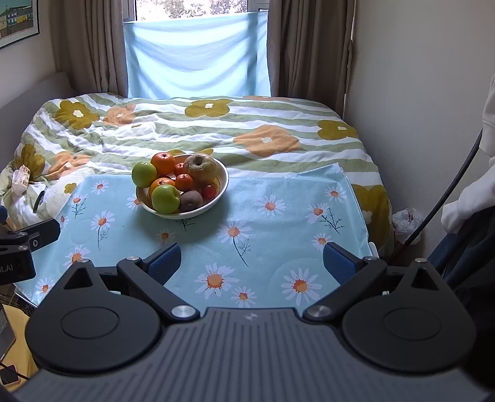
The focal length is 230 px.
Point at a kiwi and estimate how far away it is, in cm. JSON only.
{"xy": [191, 200], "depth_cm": 40.9}
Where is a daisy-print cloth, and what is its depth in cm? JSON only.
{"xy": [269, 226], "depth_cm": 42.7}
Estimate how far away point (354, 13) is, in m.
1.031
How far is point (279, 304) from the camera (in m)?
0.314
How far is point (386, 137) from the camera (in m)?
0.986
